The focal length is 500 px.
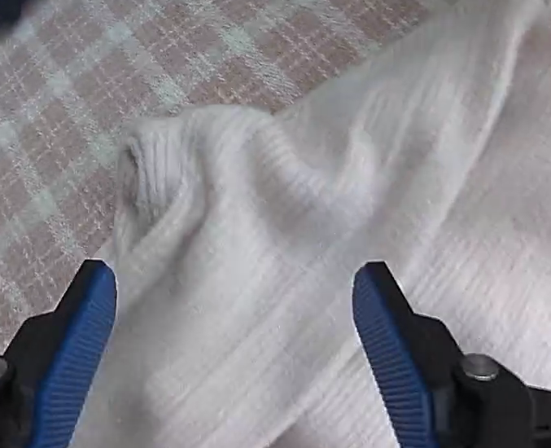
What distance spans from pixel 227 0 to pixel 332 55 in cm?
6.1

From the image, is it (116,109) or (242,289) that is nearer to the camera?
(242,289)

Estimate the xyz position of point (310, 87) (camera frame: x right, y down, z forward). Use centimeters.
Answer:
(1.6, -5.9, 21.3)

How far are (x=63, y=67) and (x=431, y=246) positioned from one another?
0.655 feet

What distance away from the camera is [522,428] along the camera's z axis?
0.235ft

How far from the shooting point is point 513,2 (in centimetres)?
19.5

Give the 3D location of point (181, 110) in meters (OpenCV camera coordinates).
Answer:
(-0.043, -0.051, 0.220)

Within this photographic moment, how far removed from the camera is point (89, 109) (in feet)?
0.754

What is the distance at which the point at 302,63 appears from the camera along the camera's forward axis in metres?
0.216

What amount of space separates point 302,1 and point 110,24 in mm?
101

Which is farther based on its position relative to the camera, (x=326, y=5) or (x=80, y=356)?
(x=326, y=5)

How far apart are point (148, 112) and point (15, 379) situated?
172 mm

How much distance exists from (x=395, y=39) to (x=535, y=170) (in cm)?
8.6

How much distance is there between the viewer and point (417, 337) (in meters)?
0.096

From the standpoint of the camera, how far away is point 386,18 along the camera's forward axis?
212 mm

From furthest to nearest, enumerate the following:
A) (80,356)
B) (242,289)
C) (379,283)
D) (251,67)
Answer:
(251,67) → (242,289) → (379,283) → (80,356)

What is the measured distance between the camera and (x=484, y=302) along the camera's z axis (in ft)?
0.600

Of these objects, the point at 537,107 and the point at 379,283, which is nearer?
the point at 379,283

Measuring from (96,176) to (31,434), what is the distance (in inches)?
6.90

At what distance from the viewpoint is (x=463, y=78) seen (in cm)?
19.0

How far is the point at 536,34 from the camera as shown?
0.197 m

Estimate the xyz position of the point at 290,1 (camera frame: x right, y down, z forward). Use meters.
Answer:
(0.008, -0.105, 0.221)

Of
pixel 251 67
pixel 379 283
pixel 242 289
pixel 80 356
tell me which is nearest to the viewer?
pixel 80 356
